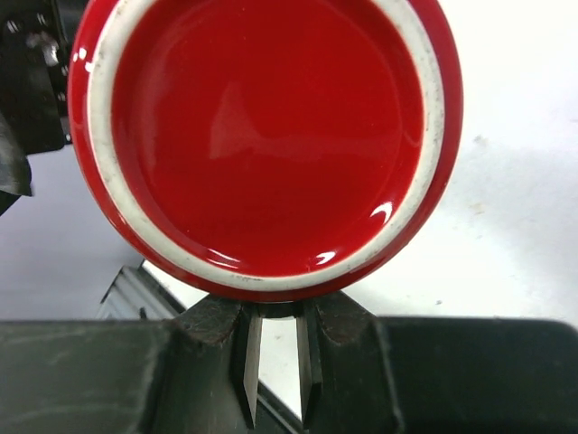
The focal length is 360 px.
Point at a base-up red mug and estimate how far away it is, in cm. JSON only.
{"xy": [265, 144], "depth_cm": 7.7}
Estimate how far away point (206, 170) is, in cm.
8.0
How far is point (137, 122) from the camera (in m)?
0.078
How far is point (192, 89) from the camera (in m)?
0.077
